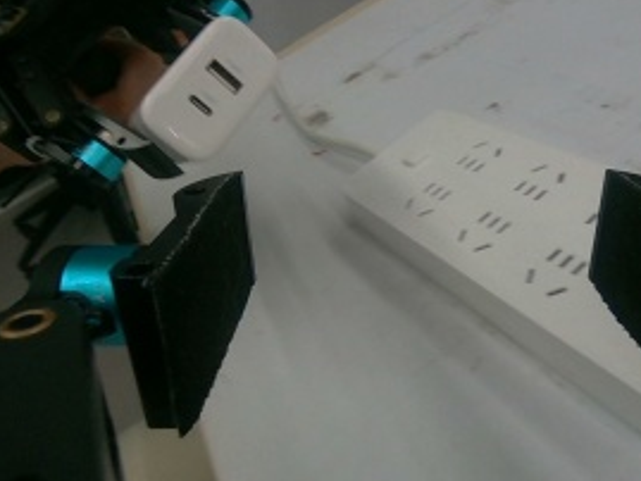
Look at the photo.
Which is farther out, the spot at pixel (310, 336) or the spot at pixel (523, 3)? -> the spot at pixel (523, 3)
Work out how far the spot at pixel (191, 75) is from the camera's viewpoint. (in inches) -> 6.9 inches
how about the spot at pixel (570, 313), is it farther than 4 inches from the camera
Reply YES or NO. -> YES
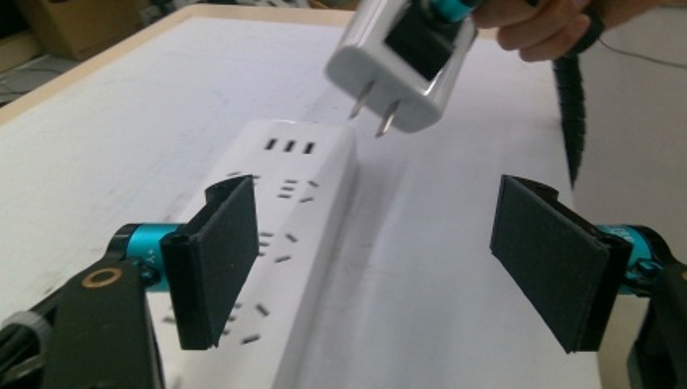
Which is farther out, the spot at pixel (352, 104) or the spot at pixel (232, 250)? -> the spot at pixel (352, 104)
Work out how far the spot at pixel (410, 310) is from the camera's viewpoint. (in inches) -> 7.4 inches
how about the spot at pixel (435, 149), is it farther than 15 inches from the camera
Reply YES or NO. -> NO
